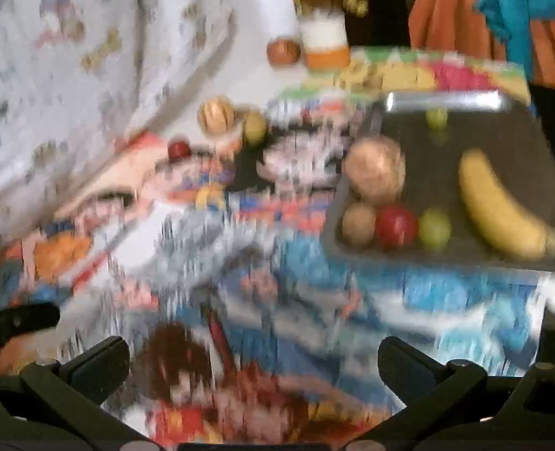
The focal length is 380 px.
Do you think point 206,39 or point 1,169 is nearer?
point 1,169

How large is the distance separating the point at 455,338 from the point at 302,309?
10.4cm

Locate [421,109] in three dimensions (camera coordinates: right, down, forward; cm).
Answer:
(18.3, -14.8, 44.9)

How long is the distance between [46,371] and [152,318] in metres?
0.20

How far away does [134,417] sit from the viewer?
0.683ft

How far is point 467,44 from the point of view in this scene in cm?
75.0

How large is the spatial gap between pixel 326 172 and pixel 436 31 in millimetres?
646

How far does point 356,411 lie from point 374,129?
0.32m

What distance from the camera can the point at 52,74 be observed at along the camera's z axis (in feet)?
1.16

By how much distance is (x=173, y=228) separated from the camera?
352 millimetres

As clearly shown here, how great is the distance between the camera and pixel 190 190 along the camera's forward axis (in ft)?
1.32

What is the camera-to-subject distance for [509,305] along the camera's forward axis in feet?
0.72

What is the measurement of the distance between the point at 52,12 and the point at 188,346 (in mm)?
382

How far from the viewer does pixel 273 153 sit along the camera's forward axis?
43.6 centimetres

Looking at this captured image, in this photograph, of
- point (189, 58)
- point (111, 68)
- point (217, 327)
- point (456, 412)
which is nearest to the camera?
point (456, 412)

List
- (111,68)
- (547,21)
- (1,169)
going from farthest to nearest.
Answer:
1. (547,21)
2. (111,68)
3. (1,169)

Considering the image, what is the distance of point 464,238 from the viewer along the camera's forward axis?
27.3cm

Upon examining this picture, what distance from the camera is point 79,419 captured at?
57 millimetres

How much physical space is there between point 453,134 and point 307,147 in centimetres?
16.8

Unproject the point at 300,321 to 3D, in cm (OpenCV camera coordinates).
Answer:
(1.6, 6.3, 25.1)

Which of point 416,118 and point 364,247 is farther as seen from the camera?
point 416,118

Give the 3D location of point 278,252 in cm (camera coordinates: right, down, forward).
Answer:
(0.1, 2.1, 30.4)

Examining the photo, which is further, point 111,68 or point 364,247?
point 111,68
